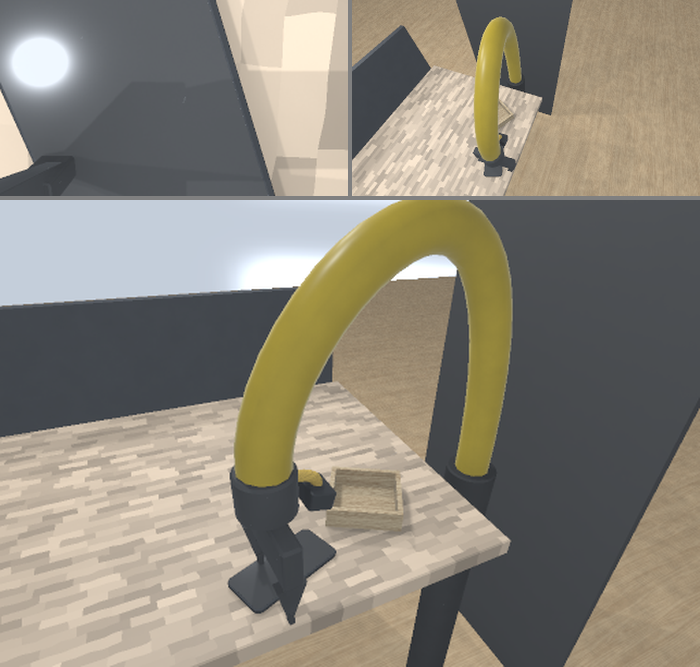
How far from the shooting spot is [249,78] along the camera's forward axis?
137 millimetres

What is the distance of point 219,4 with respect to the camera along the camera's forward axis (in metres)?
0.134

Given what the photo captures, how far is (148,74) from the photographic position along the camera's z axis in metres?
0.133

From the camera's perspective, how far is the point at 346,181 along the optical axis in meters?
0.140
